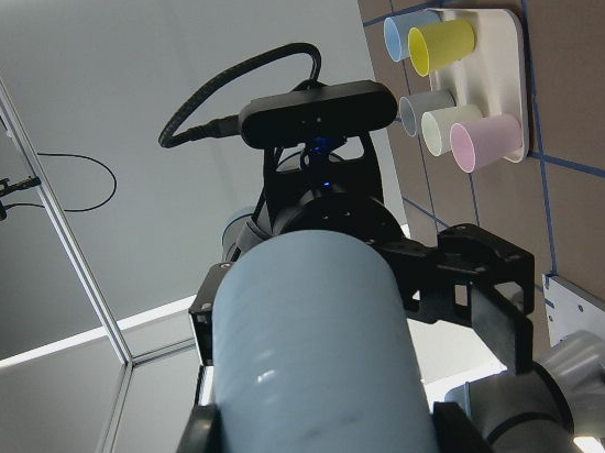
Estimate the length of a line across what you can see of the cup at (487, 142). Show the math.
True span ≈ 6.5 cm
Endpoints: (477, 119), (495, 160)
Apparent span = √((495 − 477)² + (160 − 119)²) = 45 px
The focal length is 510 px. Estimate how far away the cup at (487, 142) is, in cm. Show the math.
Depth = focal length × true span / apparent span = 510 × 6.5 / 45 = 73.7 cm
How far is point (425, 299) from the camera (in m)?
0.26
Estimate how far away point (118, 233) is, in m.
2.28
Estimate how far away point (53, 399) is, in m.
2.70
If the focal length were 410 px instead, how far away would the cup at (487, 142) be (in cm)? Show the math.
Depth = focal length × true span / apparent span = 410 × 6.5 / 45 = 59.2 cm
